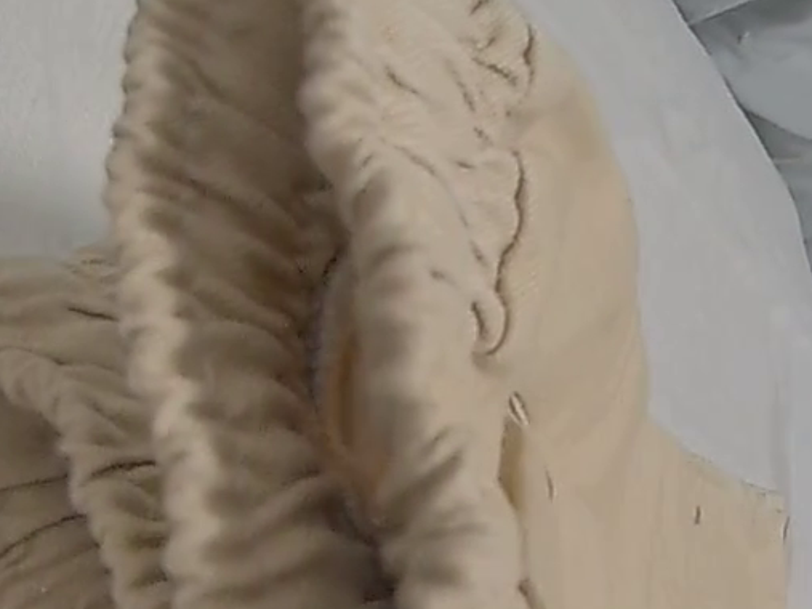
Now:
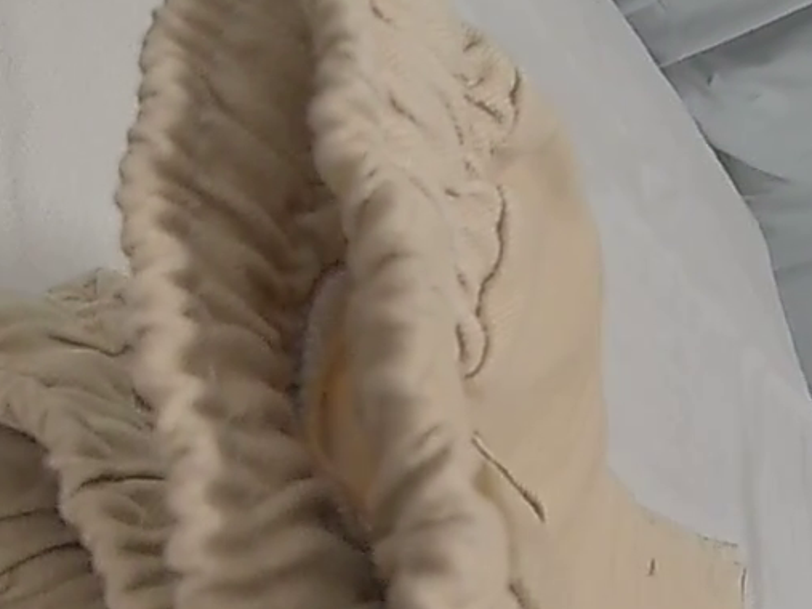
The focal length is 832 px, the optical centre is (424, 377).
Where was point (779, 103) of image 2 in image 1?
[809, 63]
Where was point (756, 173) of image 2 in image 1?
[785, 135]
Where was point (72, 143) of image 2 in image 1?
[40, 2]
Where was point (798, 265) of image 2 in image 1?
out of view
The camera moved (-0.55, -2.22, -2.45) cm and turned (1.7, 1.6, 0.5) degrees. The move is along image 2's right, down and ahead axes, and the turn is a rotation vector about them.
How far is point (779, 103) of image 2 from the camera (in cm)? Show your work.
Same point in image 1: (809, 63)
Lens distortion: too large to triangulate
Depth by eye ≈ 134.9 cm
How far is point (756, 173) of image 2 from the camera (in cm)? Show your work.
Same point in image 1: (785, 135)
Lens distortion: too large to triangulate
Depth by eye ≈ 149.6 cm
